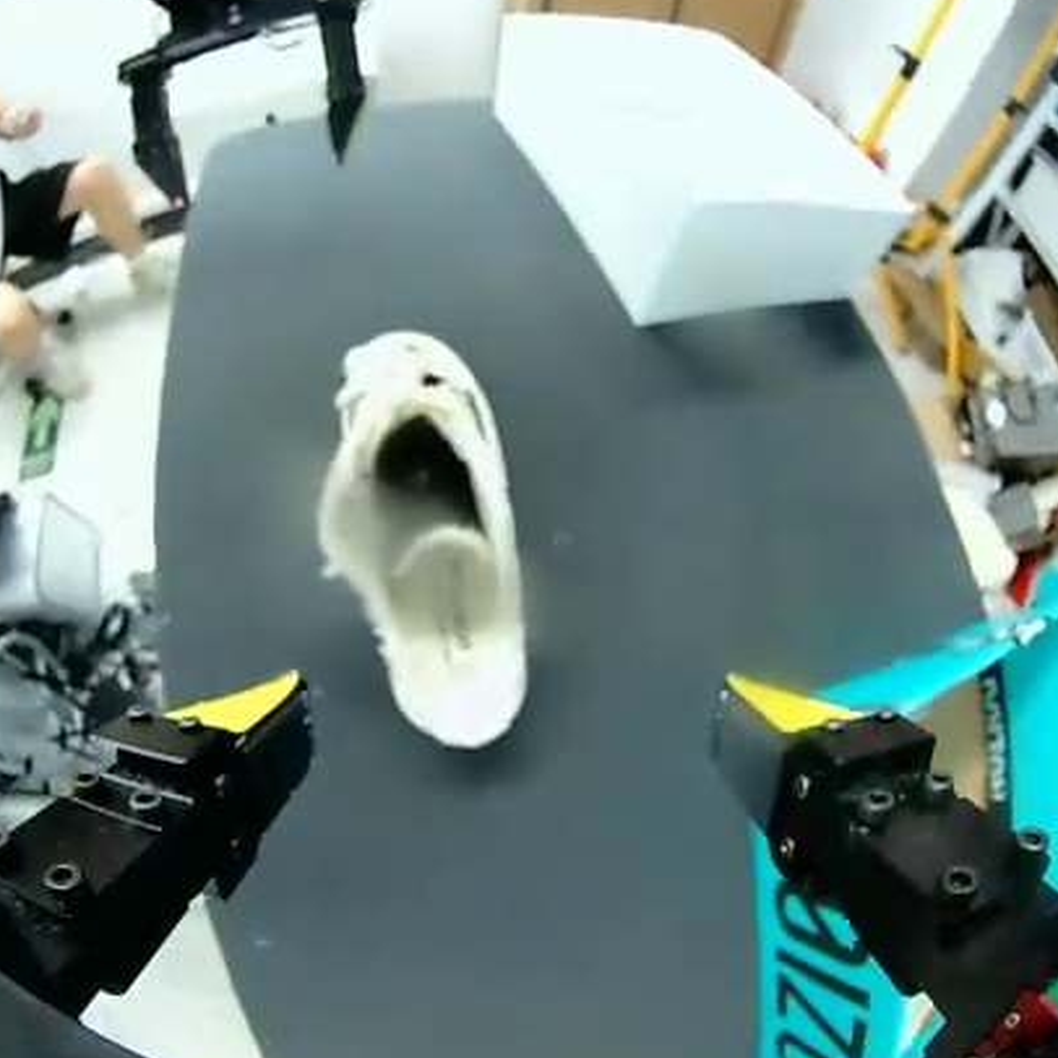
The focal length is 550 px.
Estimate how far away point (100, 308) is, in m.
1.257
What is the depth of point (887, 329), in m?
1.593
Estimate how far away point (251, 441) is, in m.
0.365
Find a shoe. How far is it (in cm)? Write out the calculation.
Location: (415, 504)
Edges: (323, 553), (515, 531)
Span in the image = √((515 - 323)² + (553 - 531)²) = 193 px
Real span ≈ 9.6 cm
Depth = focal length × real span / span in the image = 550 × 9.6 / 193 = 27.4 cm
